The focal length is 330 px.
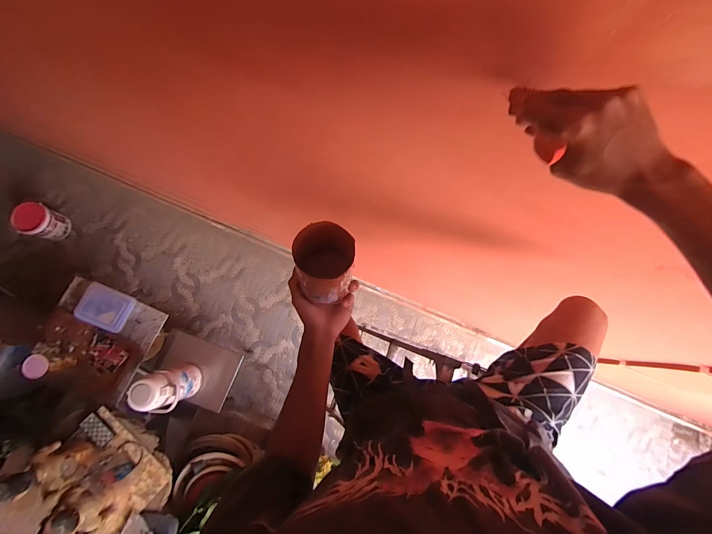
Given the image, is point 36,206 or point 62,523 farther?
point 36,206

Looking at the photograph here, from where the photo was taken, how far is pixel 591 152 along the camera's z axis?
0.295 m

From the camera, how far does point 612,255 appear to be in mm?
1515

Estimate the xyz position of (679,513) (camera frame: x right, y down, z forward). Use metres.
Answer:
(0.231, 0.176, 0.237)

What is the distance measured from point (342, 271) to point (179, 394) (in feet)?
3.975

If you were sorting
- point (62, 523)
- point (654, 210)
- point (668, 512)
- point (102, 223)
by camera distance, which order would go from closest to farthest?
point (668, 512)
point (654, 210)
point (62, 523)
point (102, 223)

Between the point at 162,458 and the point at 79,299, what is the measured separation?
82.5cm

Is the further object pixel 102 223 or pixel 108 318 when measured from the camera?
pixel 102 223

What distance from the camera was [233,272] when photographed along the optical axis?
1.985 metres

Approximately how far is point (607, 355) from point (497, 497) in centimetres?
160.3

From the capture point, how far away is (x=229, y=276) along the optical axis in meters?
1.987

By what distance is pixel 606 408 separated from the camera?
1991 mm

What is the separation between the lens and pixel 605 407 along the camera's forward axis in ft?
6.546

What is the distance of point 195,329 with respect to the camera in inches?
74.99

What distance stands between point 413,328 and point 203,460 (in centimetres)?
123.5

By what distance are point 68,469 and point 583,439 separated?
8.280ft

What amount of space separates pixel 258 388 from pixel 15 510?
968 mm

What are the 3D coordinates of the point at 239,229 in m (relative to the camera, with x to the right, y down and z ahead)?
(-0.756, -0.243, 2.166)

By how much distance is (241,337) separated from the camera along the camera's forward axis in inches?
75.62

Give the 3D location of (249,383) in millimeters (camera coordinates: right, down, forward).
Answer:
(-594, 648, 1846)

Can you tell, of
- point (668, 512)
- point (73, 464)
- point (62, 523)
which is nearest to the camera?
point (668, 512)

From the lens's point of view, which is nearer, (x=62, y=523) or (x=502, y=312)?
(x=62, y=523)

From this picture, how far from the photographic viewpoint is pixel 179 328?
1885 millimetres
